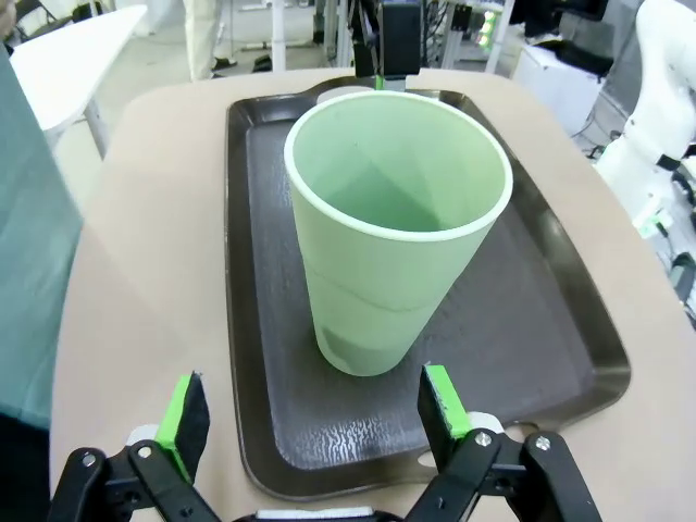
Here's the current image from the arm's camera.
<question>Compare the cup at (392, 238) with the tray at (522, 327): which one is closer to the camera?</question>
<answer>The cup.</answer>
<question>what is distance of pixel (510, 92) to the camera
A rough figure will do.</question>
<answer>Approximately 21 inches.</answer>
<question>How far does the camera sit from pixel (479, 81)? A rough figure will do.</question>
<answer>Approximately 21 inches.</answer>
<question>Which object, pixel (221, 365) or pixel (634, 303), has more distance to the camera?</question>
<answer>Pixel (634, 303).</answer>
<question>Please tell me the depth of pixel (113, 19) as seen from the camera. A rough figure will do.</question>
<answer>Approximately 28 inches.</answer>
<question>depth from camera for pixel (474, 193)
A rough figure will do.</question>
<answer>Approximately 7 inches.</answer>
